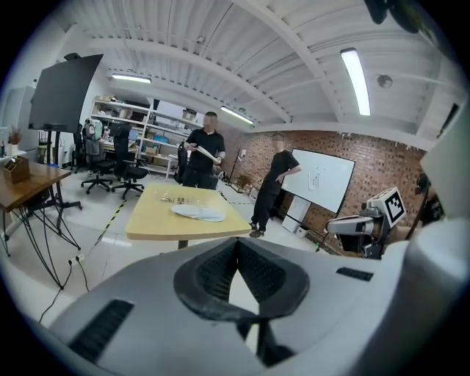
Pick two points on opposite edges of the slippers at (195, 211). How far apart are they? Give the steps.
Actual span ≈ 31.0 cm
Opposite edges: (171, 207), (224, 218)
Span in pixels = √((224 − 171)² + (218 − 207)²) = 54 px
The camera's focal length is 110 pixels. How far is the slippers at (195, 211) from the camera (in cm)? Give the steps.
Depth = focal length × actual span ÷ span in pixels = 110 × 31.0 ÷ 54 = 63.1 cm
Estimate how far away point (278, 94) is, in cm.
212.7
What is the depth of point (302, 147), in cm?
257.2
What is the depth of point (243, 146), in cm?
480.0
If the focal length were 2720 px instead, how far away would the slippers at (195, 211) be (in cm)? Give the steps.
Depth = focal length × actual span ÷ span in pixels = 2720 × 31.0 ÷ 54 = 1561.5 cm
